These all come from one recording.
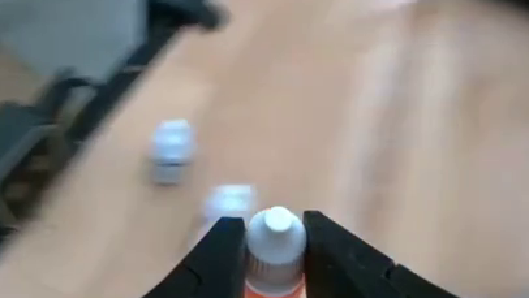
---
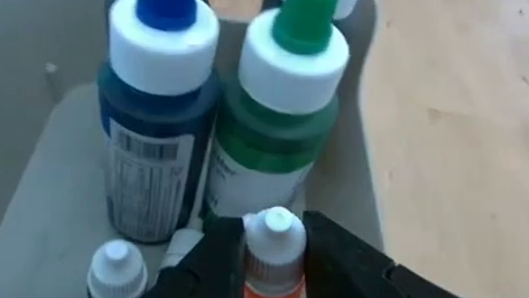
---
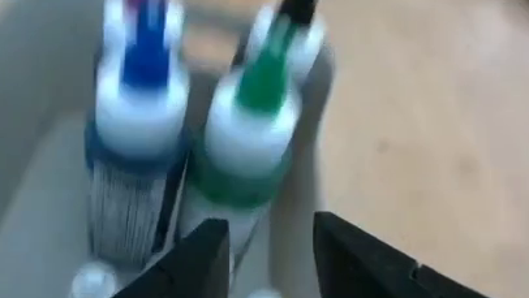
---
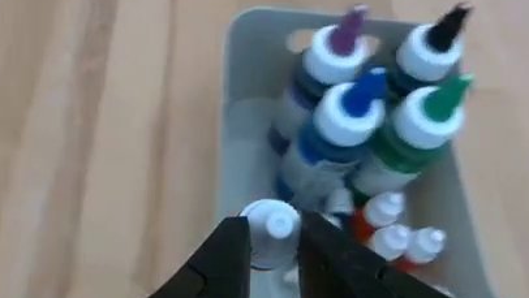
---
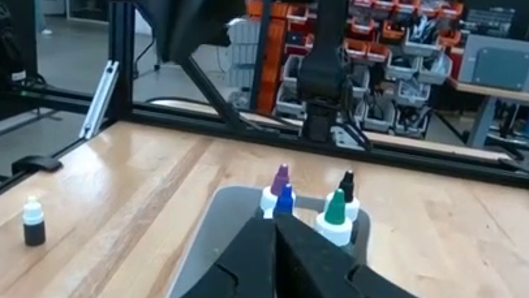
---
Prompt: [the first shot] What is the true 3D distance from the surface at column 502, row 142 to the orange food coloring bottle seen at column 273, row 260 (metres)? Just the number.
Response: 0.303

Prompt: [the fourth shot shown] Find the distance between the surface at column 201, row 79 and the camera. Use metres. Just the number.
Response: 0.310

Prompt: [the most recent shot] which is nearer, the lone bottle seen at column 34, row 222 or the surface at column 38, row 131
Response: lone bottle seen at column 34, row 222

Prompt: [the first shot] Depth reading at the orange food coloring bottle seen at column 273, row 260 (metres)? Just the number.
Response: 0.094

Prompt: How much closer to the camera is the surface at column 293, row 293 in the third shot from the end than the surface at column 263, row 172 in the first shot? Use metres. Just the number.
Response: 0.088

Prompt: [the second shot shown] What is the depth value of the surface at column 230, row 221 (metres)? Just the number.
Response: 0.098

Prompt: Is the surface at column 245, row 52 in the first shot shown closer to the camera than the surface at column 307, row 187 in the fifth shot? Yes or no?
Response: Yes.

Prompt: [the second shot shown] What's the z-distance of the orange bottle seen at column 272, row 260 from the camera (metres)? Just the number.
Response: 0.095

